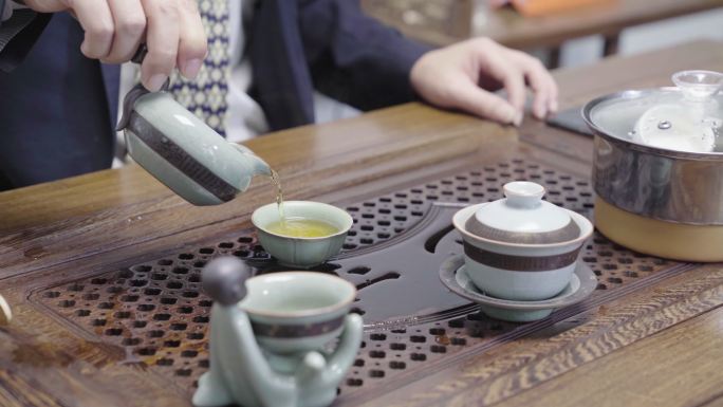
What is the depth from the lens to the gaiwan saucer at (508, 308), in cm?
96.7
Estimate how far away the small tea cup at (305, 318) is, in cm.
77.7
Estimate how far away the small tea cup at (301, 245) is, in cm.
106.7
